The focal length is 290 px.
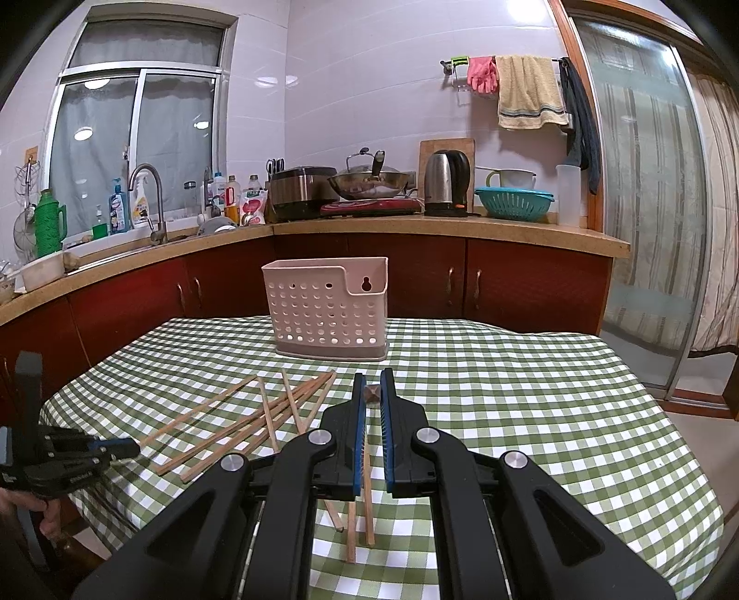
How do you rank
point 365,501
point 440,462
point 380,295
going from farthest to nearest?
point 380,295 > point 365,501 > point 440,462

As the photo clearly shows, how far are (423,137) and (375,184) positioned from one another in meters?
0.452

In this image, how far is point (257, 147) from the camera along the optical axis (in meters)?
1.414

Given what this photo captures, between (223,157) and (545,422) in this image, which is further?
(223,157)

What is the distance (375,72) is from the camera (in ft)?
3.592

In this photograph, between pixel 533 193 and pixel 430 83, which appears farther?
pixel 430 83

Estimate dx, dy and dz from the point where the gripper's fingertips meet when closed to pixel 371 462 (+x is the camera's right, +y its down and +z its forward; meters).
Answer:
(-0.002, 0.107, 0.113)

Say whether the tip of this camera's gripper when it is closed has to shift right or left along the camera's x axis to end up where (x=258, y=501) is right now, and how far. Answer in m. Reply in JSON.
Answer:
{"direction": "left", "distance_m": 0.031}

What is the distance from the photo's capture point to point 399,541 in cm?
15.9

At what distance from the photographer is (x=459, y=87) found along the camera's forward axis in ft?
3.059

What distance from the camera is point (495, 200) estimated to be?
2.735ft

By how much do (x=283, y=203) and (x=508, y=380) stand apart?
1.067 m

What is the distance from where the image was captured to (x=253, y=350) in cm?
46.5

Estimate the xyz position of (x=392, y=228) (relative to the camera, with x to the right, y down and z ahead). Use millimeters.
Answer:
(54, -222, 737)

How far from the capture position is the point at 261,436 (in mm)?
265

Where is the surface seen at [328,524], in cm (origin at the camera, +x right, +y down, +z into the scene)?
(-3.5, 16.9, 17.7)

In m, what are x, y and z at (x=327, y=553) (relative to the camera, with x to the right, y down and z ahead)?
(-0.033, 0.179, 0.151)

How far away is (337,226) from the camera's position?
2.744 ft

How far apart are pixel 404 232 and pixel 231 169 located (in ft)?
3.991

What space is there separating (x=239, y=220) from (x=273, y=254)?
1.226 feet

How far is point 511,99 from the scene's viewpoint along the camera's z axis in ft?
2.585

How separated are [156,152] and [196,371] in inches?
58.53

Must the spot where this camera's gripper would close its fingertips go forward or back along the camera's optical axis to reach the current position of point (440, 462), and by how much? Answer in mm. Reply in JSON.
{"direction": "back", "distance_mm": 67}

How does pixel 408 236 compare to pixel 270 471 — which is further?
pixel 408 236

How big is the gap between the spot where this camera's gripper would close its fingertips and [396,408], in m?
0.040

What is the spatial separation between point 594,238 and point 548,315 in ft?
0.727

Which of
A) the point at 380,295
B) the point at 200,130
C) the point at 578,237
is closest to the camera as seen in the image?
the point at 380,295
